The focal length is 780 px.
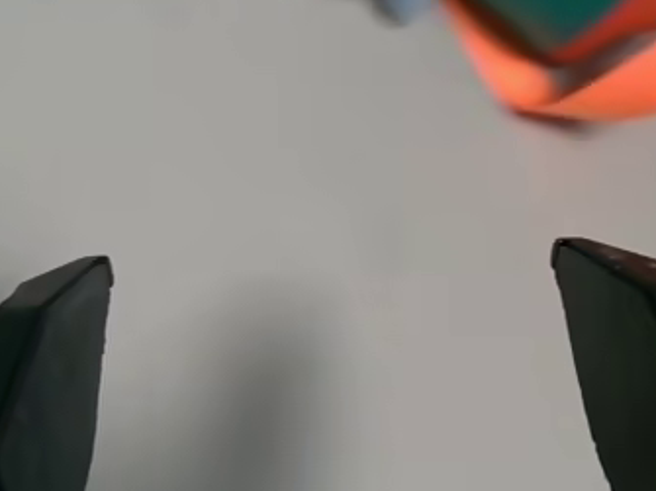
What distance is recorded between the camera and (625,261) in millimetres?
112

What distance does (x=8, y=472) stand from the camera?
7.9 centimetres

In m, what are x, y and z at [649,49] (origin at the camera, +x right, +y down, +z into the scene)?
(0.110, -0.067, 0.273)

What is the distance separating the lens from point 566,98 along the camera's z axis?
283 millimetres

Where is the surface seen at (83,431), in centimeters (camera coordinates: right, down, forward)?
(-3.4, 2.6, 10.6)

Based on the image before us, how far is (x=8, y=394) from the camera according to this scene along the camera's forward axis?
8.4cm

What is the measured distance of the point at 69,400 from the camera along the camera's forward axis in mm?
101

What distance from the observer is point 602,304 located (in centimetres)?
11.1

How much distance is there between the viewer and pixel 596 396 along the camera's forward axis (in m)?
0.11

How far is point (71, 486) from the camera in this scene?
3.86 inches

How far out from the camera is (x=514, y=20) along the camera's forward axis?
0.949ft
